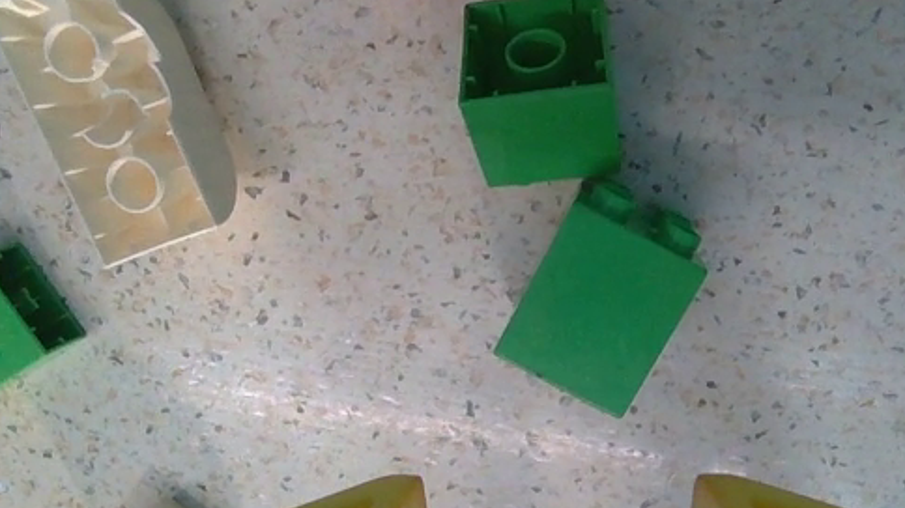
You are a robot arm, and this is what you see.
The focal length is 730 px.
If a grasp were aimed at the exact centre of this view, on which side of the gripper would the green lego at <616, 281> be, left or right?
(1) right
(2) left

1

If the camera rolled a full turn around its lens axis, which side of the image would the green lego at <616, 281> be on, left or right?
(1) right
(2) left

1

